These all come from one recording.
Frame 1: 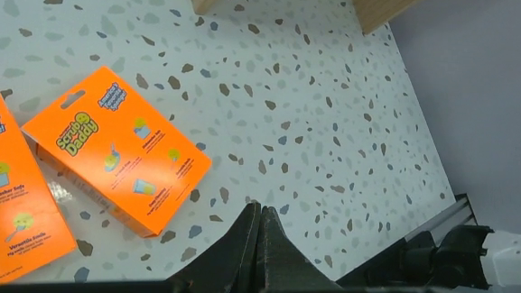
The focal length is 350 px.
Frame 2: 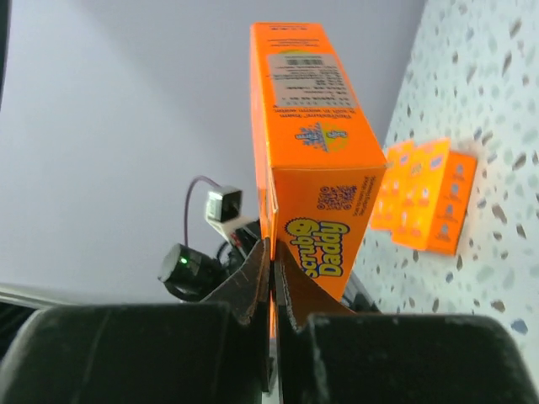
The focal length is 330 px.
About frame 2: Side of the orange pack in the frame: right.
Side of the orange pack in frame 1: left.
